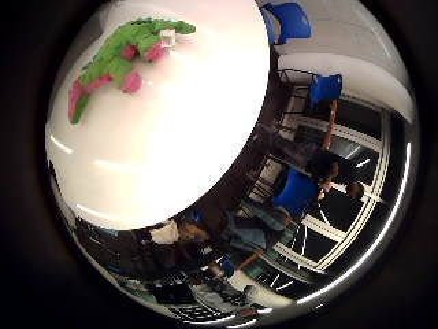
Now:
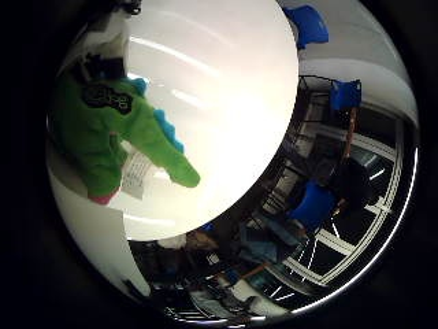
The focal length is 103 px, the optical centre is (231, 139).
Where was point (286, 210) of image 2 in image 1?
[270, 197]
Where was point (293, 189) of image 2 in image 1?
[277, 179]
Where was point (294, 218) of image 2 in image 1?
[279, 205]
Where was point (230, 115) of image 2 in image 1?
[200, 109]
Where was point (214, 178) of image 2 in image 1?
[190, 163]
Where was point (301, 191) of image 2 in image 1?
[283, 178]
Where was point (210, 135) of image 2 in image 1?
[183, 126]
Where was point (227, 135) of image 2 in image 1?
[198, 125]
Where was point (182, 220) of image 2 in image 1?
[167, 203]
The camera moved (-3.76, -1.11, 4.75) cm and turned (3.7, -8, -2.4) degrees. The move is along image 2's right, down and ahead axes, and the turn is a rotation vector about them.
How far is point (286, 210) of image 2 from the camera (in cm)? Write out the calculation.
Same point in image 1: (270, 197)
Lens distortion: too large to triangulate
Depth ≈ 99.4 cm
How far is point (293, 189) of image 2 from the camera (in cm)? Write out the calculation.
Same point in image 1: (277, 179)
Lens distortion: too large to triangulate
Depth ≈ 183.5 cm
